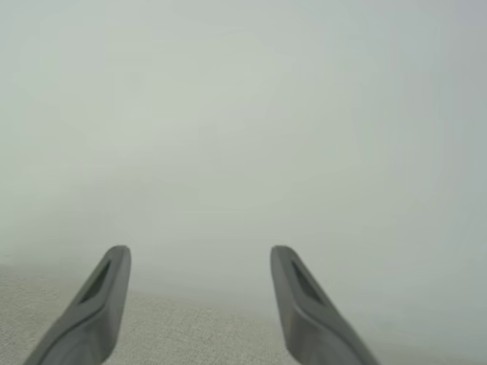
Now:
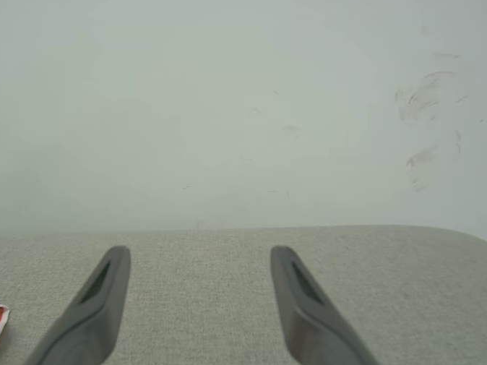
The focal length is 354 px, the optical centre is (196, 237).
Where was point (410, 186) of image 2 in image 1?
out of view
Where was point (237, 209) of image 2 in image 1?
[440, 320]
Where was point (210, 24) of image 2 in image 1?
[455, 116]
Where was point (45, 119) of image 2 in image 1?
[245, 192]
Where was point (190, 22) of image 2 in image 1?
[431, 112]
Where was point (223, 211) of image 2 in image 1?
[422, 318]
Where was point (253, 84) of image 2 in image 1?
out of view
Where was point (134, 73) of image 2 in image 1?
[351, 158]
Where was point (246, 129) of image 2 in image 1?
[476, 232]
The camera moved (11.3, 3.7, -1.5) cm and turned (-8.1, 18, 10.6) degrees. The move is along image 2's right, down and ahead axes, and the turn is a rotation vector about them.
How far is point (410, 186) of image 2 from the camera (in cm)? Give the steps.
In image 1: out of view, so can't triangulate
Depth by eye: about 56.3 cm
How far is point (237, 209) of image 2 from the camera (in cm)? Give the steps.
In image 1: (440, 320)
Lens distortion: too large to triangulate
Depth by eye: about 58.7 cm
